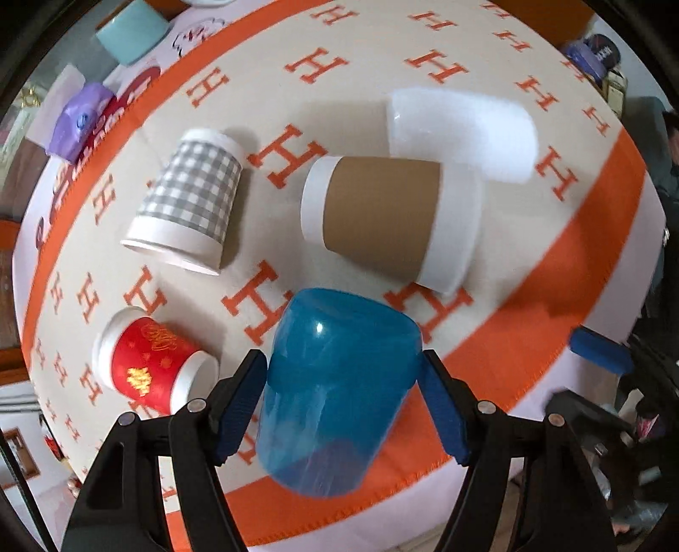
The depth of the blue cup at (335,390) is 9.1 centimetres.
Seen from the camera, of the grey checked cup at (187,200) and the tablecloth at (551,271) the further one is the tablecloth.
Measured from the camera, point (507,317) is 14.4 centimetres away.
Relative to the camera, point (542,390) sits at a depth of 14.0 centimetres.
The depth of point (310,83) is 15.8 centimetres.
The scene depth at point (235,285) is 16.0 centimetres.
Checking point (171,421) against point (333,512), the farther from the camera turns out to be point (333,512).
